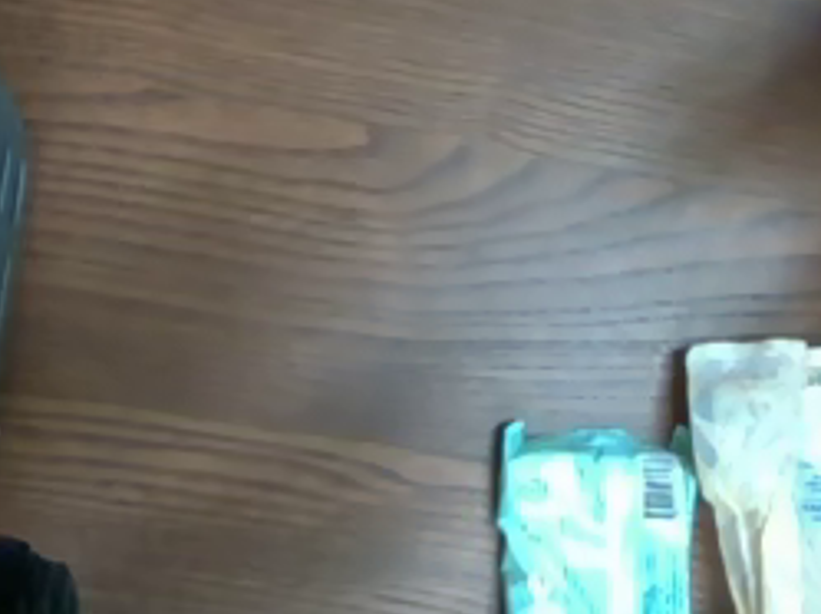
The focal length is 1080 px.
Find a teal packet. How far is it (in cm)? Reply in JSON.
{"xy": [601, 490], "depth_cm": 40.3}
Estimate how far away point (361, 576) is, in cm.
40.5
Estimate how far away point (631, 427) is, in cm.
43.1
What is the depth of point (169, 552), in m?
0.395
